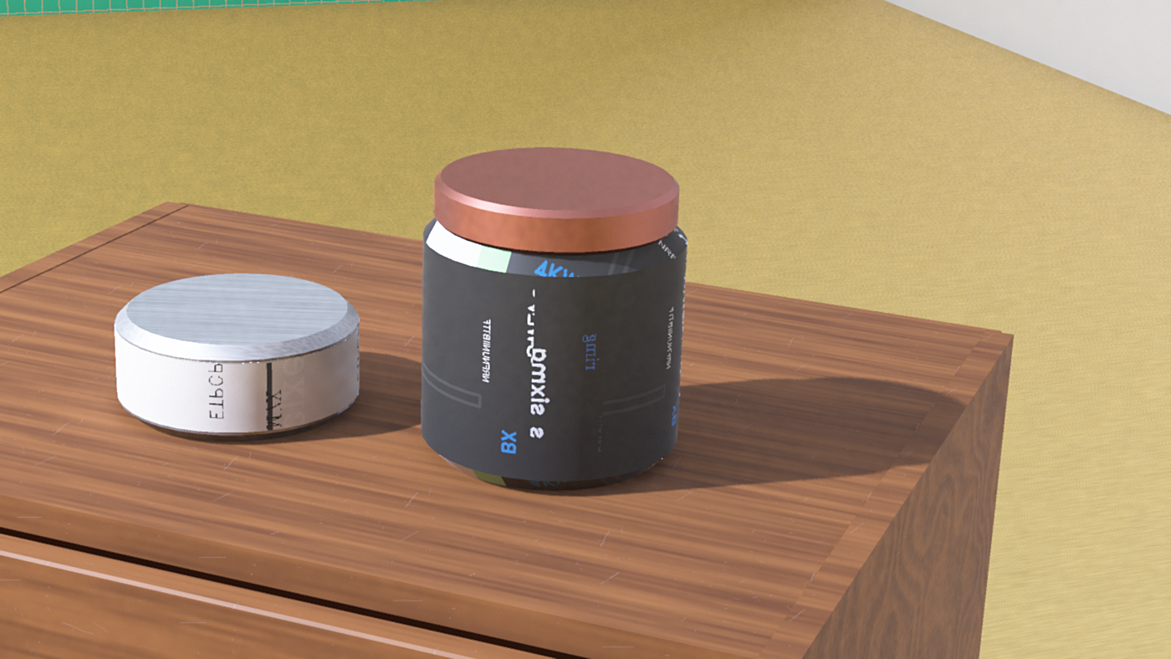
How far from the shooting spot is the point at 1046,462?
1.961 meters

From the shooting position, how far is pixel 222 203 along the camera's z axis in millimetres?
2647

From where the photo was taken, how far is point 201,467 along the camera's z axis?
71.1 cm

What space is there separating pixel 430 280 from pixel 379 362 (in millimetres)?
116

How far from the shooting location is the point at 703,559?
2.160ft

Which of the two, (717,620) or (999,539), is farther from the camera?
(999,539)

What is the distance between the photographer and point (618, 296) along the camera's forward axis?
0.680 m

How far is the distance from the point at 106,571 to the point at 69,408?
0.106m

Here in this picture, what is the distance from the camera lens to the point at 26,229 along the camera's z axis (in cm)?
251.9

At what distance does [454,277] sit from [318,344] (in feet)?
0.234

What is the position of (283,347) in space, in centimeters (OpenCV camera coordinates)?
(-10.2, 0.6, 72.5)

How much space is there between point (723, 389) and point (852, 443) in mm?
64

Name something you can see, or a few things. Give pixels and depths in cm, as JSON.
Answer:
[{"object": "can", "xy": [237, 356], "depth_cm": 71.9}]

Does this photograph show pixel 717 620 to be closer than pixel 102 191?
Yes

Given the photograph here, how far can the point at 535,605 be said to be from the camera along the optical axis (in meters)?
0.625

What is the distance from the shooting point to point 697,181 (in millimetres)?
2820

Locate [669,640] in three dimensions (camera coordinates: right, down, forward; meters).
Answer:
(0.024, 0.088, 0.608)

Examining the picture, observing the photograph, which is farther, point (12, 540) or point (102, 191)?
point (102, 191)
